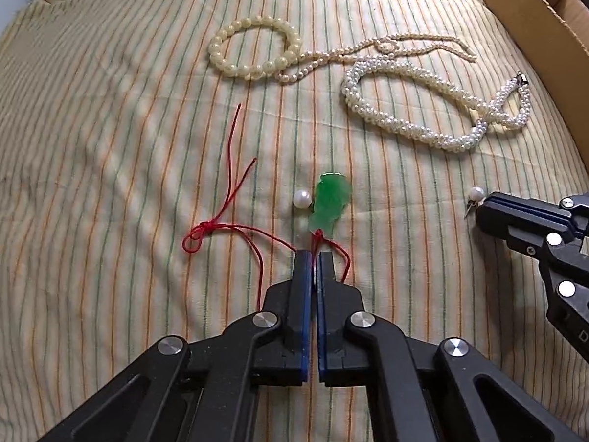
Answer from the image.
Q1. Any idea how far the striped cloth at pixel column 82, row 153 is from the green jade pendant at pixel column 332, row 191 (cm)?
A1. 13.7

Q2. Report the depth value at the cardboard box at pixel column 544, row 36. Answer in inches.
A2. 7.1

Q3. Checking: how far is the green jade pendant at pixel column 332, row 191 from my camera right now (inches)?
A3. 5.4

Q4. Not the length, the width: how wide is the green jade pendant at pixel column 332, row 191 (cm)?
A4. 1.5

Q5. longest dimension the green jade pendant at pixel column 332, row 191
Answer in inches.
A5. 1.1

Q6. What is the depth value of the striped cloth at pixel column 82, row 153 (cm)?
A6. 13.1

